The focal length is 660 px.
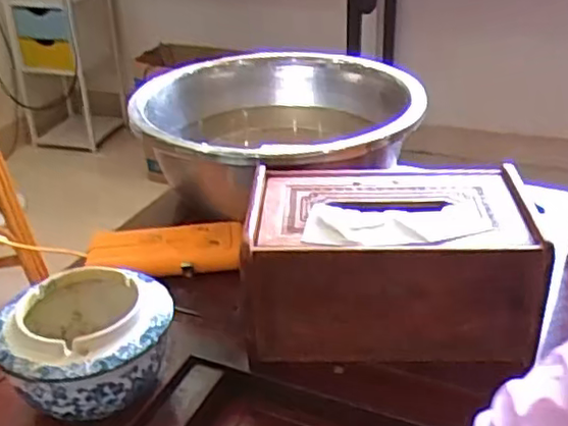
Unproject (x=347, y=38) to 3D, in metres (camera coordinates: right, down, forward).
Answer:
(0.186, -0.513, 1.925)

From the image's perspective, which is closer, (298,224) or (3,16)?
(298,224)

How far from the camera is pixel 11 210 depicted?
1578 millimetres

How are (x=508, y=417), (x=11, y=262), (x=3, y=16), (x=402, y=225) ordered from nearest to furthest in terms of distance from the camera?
(x=508, y=417) → (x=402, y=225) → (x=11, y=262) → (x=3, y=16)

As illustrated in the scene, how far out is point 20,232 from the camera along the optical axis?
5.234ft

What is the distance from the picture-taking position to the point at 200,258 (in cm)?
61.6

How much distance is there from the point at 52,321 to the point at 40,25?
222.1 centimetres

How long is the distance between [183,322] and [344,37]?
5.008 feet

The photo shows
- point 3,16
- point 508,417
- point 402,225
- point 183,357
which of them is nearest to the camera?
point 508,417

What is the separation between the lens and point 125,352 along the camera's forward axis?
1.416 feet

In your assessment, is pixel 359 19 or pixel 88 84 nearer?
pixel 359 19

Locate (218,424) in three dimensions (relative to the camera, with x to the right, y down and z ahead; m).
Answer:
(-0.048, 0.157, 0.490)

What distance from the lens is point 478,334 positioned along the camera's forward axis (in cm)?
49.4

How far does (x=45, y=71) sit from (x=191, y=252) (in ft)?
7.000

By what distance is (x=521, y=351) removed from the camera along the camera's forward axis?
0.497 meters

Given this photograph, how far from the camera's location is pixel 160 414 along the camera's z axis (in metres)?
0.482

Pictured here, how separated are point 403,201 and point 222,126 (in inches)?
13.46

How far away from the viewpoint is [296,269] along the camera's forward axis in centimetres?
47.4

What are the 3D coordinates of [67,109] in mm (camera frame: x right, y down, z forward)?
(-863, -414, 2667)

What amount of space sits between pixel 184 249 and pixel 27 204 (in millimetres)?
2004

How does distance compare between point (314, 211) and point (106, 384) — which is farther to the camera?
point (314, 211)

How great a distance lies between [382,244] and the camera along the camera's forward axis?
466 mm

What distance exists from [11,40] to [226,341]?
2.054m
